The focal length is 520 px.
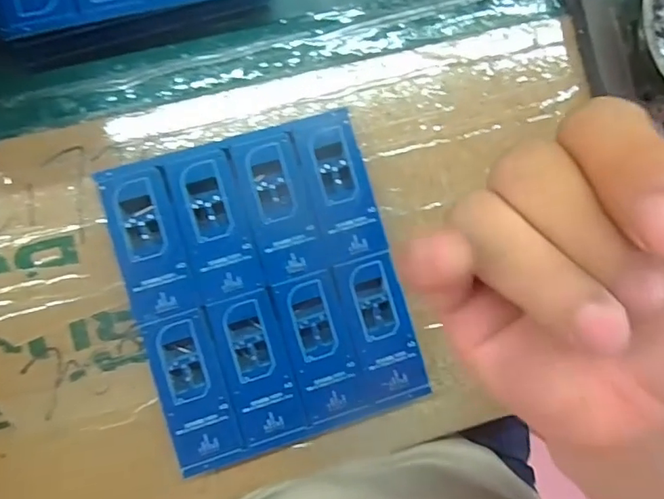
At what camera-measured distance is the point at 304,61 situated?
0.351 metres

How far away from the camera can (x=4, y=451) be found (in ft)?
1.042

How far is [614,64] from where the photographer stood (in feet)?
1.191

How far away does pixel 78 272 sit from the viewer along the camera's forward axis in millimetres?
324

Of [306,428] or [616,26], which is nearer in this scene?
[306,428]

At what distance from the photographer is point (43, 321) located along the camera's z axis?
32.4cm

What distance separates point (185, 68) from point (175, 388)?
20.6 cm

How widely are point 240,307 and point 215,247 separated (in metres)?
0.041

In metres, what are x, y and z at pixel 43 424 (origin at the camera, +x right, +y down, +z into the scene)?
(-0.178, 0.108, 0.319)

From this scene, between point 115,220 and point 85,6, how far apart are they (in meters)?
0.127

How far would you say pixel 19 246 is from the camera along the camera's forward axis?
12.60 inches

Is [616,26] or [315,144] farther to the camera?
[616,26]

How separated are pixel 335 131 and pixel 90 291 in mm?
185

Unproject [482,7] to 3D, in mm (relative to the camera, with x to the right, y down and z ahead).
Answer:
(107, -173, 369)

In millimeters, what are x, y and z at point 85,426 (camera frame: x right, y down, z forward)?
(-156, 111, 326)

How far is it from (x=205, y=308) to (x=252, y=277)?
3.4 centimetres

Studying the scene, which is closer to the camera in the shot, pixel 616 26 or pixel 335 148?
pixel 335 148

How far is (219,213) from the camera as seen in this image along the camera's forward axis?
321mm

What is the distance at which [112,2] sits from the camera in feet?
1.015

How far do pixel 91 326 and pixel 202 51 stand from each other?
19.3 centimetres

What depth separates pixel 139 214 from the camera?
316 millimetres
